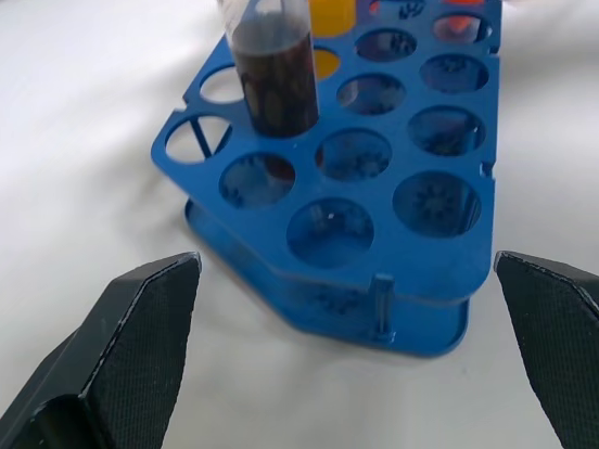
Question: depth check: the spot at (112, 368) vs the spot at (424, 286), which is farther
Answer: spot at (424, 286)

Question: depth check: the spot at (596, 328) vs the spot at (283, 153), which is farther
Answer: spot at (283, 153)

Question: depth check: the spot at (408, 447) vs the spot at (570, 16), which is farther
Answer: spot at (570, 16)

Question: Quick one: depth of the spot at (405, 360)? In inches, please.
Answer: 6.1

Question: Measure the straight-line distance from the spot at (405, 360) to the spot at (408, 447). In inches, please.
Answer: 1.2

